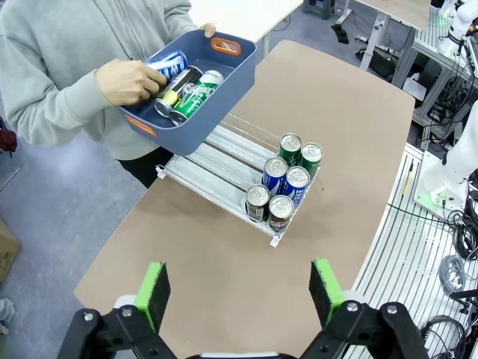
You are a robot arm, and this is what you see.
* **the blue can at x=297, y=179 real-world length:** 2.8 in.
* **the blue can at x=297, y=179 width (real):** 1.8 in.
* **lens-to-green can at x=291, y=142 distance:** 23.9 in.
